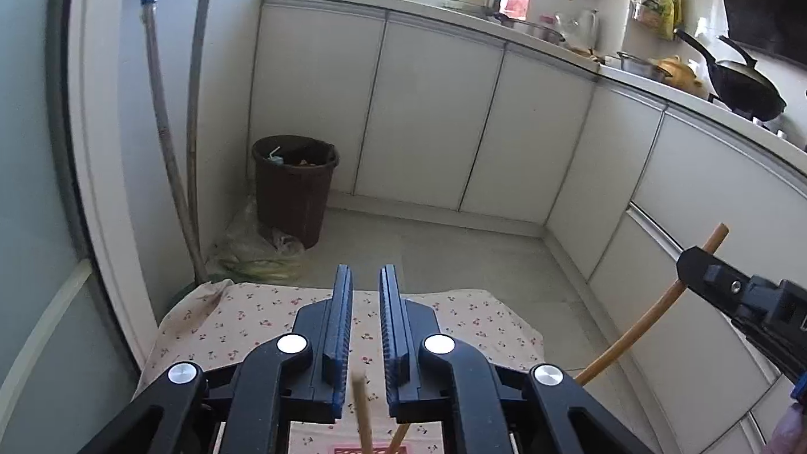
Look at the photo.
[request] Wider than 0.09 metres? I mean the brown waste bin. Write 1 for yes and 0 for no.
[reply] 1
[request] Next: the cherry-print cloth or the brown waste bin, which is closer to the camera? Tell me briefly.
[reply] Closer: the cherry-print cloth
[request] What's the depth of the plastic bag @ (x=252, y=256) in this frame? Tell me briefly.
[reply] Roughly 0.939 metres.
